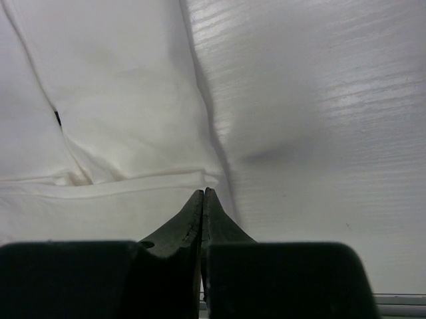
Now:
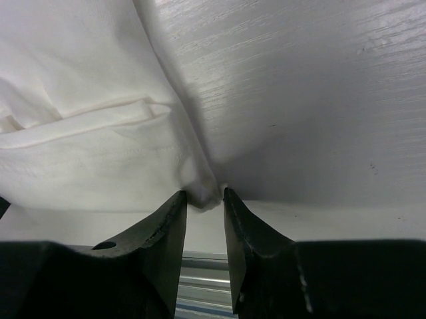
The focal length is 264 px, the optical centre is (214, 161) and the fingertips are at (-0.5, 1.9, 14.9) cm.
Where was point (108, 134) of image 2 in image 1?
[168, 193]
